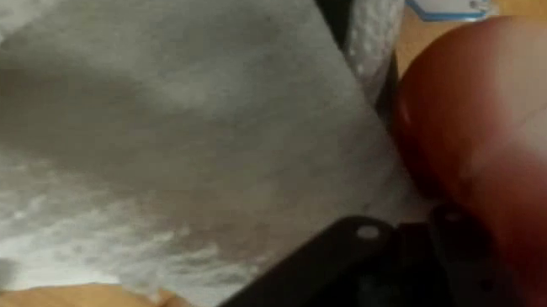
> Check if the point at (521, 93) is closer to camera than the point at (384, 187).
A) No
B) Yes
B
> What depth would a depth sensor at the camera report for the point at (467, 195)?
A) 13.0 cm
B) 28.0 cm
A
> Which is the far one, the point at (485, 298) or the point at (103, 304)?
A) the point at (485, 298)
B) the point at (103, 304)
B
> In this picture, how far from the camera is the point at (537, 151)?
A) 12.6 cm
B) 6.2 cm
A
> Give the depth of the point at (523, 265) relative to the camera.
A) 8.3 cm
B) 12.2 cm
B
> So how far is the point at (485, 298) from the point at (537, 151)?
A) 4.9 cm
B) 7.8 cm
C) 19.7 cm
D) 12.4 cm
A
> Distance, the point at (523, 265) to the point at (521, 93)?
A) 10.6 cm
B) 3.8 cm
C) 6.3 cm
D) 17.9 cm
B
